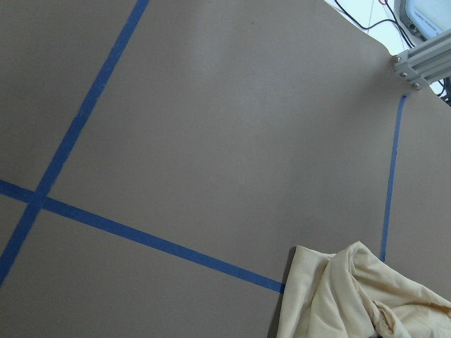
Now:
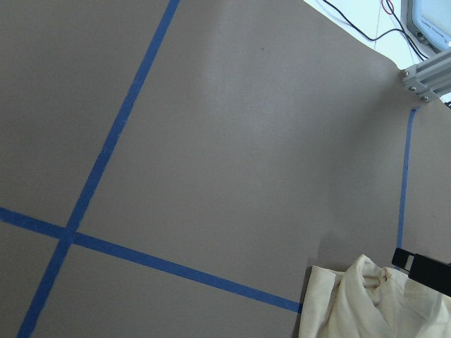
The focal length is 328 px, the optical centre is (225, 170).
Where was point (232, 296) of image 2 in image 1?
[212, 273]
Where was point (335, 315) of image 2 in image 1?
[318, 297]
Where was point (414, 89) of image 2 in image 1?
[404, 75]
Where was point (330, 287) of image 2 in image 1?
[314, 267]
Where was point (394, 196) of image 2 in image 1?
[382, 181]
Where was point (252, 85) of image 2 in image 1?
[240, 59]
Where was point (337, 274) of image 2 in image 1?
[321, 255]
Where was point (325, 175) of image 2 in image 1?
[312, 155]
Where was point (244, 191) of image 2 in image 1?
[229, 166]
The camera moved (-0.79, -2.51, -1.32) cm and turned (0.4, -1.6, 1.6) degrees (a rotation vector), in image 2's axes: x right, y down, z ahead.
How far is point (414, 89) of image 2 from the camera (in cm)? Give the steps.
Same point in image 1: (404, 75)
Lens distortion: small
Corrected for the turn = (404, 75) rotated by (-0.4, 1.6, -1.6) degrees = (413, 71)
Parallax in y = 71 − 89 = -18 px
Pixels from centre = 71 − 170 = -99 px
Depth = (focal length × move down − pixels from centre × move ahead) / parallax = (328 × (-2.51) − (-99) × (-1.32)) / (-18) = (-823.28 − 130.68) / (-18) = -953.96 / (-18) = 53.0 cm
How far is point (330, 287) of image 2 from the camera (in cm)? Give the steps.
Same point in image 1: (314, 267)
Lens distortion: small
Corrected for the turn = (314, 267) rotated by (-0.4, 1.6, -1.6) degrees = (327, 268)
Parallax in y = 268 − 287 = -19 px
Pixels from centre = 268 − 170 = 98 px
Depth = (focal length × move down − pixels from centre × move ahead) / parallax = (328 × (-2.51) − 98 × (-1.32)) / (-19) = (-823.28 − (-129.36)) / (-19) = -693.92 / (-19) = 36.5 cm
